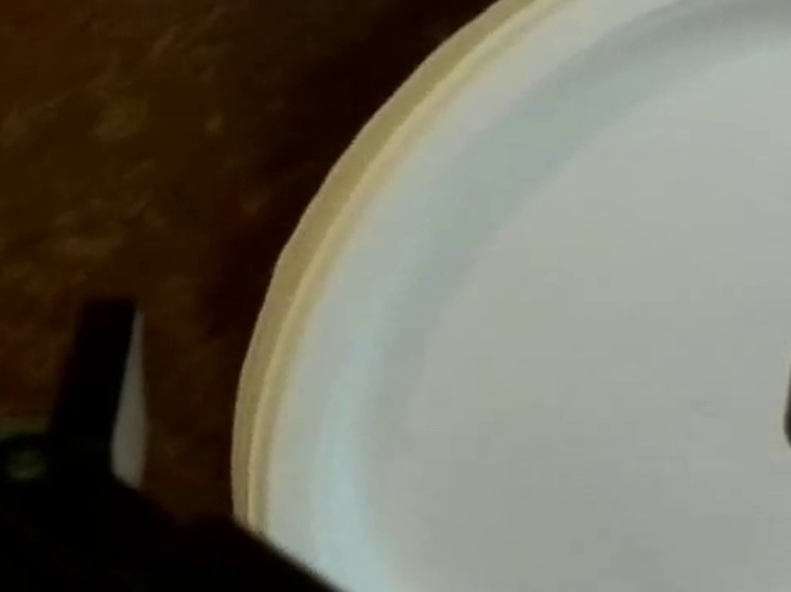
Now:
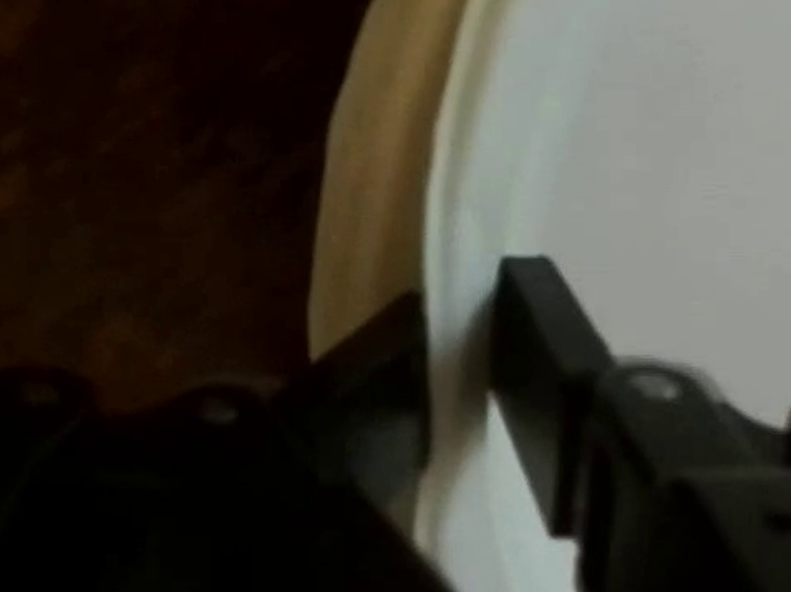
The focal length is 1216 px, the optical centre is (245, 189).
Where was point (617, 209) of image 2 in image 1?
[465, 393]
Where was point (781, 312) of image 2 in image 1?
[576, 470]
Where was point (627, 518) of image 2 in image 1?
on the gripper
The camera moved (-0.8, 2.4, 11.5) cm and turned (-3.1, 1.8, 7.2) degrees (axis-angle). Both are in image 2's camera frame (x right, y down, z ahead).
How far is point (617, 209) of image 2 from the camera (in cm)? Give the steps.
In image 1: (465, 393)
Lens distortion: small
Without the rotation = (465, 393) rotated by (3.1, -1.8, -7.2) degrees = (444, 299)
Disparity in x = 444 - 617 = -173 px
Pixels from centre = 444 - 245 = 199 px
Depth = (focal length * move right - pixels from centre * move ahead) / disparity = (1216 * (-0.8) - 199 * 11.5) / (-173) = (-972.8 - 2288.5) / (-173) = -3261.3 / (-173) = 18.9 cm
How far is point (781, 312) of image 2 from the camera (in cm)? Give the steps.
In image 1: (576, 470)
Lens distortion: small
Without the rotation = (576, 470) rotated by (3.1, -1.8, -7.2) degrees = (560, 359)
Disparity in x = 560 - 781 = -221 px
Pixels from centre = 560 - 245 = 315 px
Depth = (focal length * move right - pixels from centre * move ahead) / disparity = (1216 * (-0.8) - 315 * 11.5) / (-221) = (-972.8 - 3622.5) / (-221) = -4595.3 / (-221) = 20.8 cm
